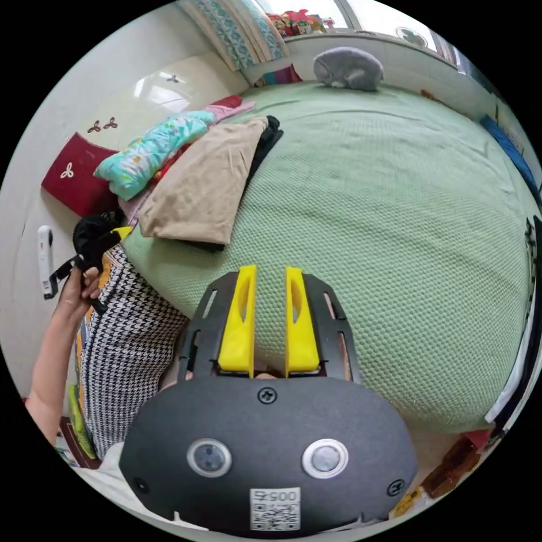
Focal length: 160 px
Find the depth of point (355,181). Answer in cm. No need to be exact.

Around 25 cm.

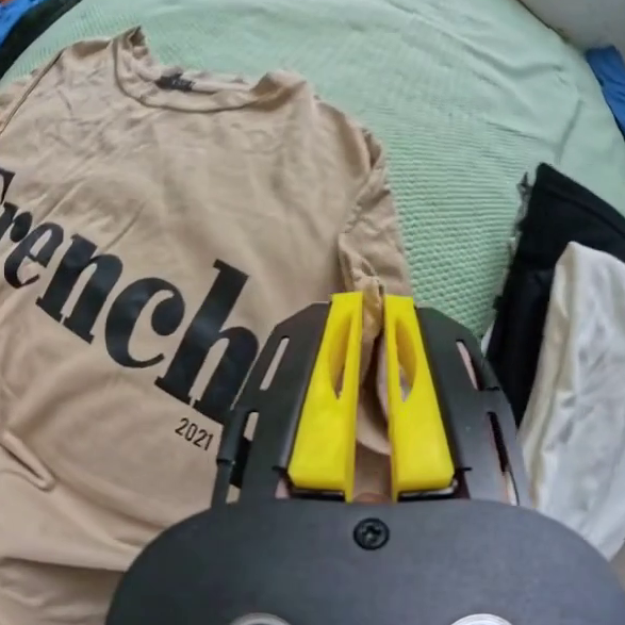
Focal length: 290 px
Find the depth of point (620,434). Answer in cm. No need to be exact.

Around 13 cm.

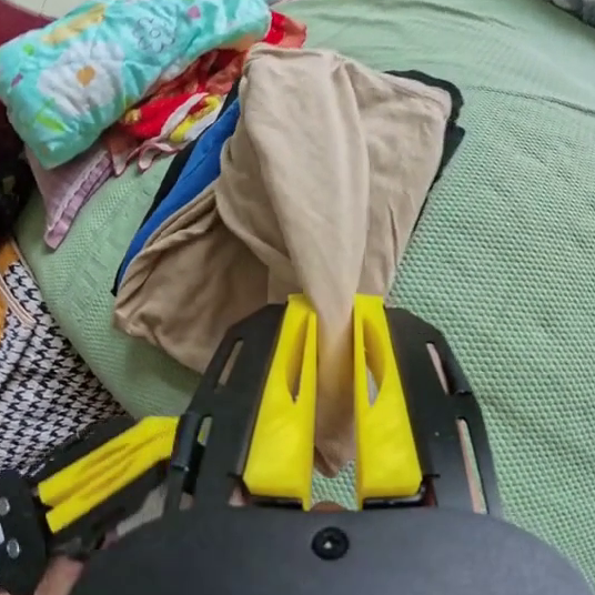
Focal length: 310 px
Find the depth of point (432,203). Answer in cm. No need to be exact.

Around 29 cm.

